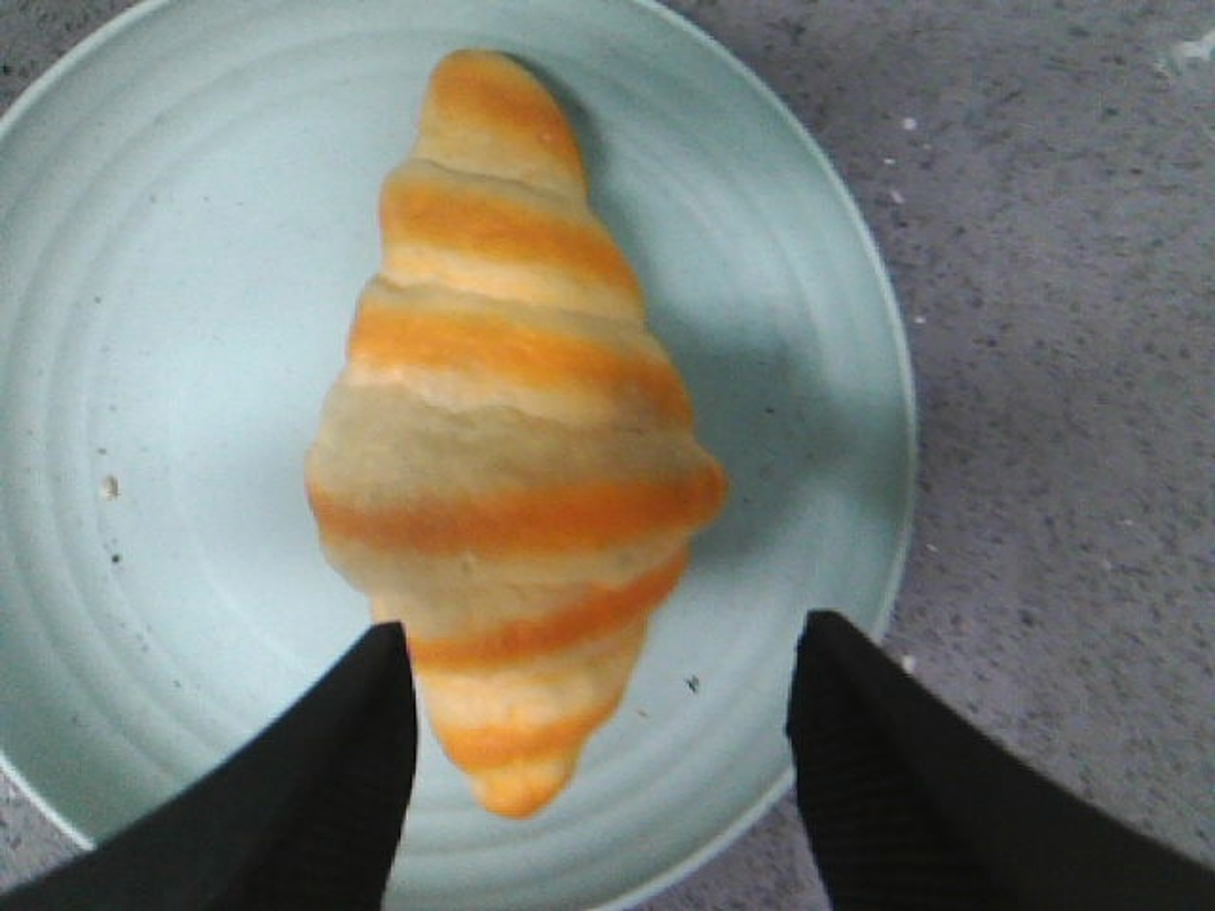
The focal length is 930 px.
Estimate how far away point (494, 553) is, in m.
0.169
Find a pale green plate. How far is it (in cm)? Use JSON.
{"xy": [192, 169], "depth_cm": 19.8}
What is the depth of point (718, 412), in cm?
22.4
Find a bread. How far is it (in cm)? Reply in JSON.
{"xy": [513, 483], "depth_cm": 16.8}
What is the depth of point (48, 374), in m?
0.192
